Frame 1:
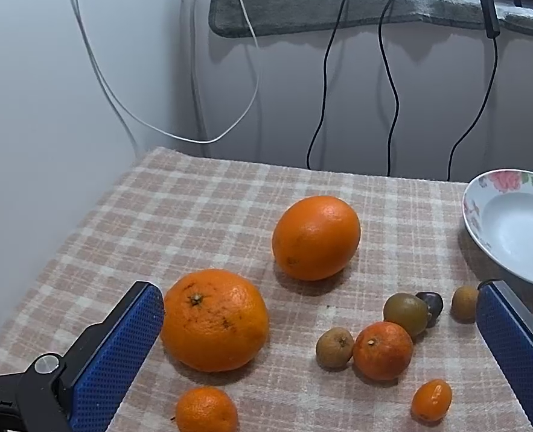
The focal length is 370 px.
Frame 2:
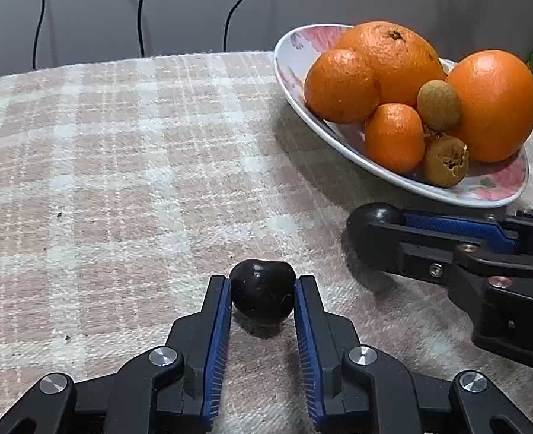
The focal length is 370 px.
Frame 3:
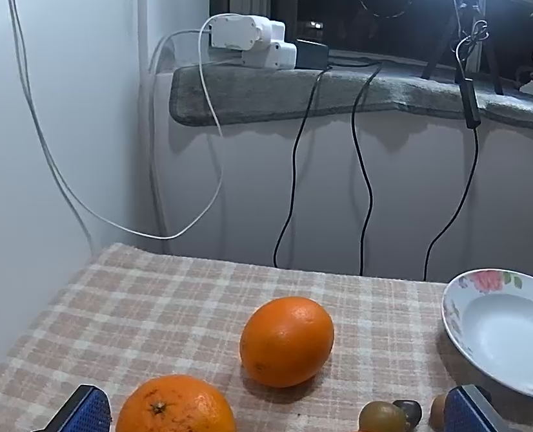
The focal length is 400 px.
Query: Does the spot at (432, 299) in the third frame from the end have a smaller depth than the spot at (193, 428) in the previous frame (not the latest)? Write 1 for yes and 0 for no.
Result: 0
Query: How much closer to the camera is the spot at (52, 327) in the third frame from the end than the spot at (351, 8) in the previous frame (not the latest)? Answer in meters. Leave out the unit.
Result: 0.182
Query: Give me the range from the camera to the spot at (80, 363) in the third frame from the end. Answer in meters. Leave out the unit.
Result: 0.073
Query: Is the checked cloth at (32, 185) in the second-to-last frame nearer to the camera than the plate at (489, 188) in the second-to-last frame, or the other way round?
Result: checked cloth
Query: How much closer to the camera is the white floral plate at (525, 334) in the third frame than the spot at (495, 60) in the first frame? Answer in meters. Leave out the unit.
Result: 0.126
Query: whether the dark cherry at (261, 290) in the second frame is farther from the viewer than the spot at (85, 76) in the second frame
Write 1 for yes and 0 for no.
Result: 0
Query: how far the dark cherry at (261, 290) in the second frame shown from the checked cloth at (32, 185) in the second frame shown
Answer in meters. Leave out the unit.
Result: 0.119
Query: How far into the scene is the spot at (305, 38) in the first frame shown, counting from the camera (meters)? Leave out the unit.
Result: 0.497
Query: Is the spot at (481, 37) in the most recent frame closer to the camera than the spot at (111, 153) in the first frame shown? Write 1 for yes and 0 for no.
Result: 0
